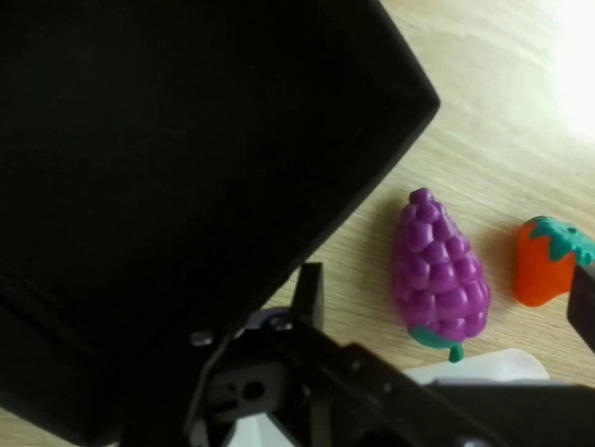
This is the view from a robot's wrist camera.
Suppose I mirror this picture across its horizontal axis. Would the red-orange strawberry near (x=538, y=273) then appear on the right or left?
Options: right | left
right
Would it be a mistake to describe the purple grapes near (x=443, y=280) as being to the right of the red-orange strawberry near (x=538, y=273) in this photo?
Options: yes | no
yes
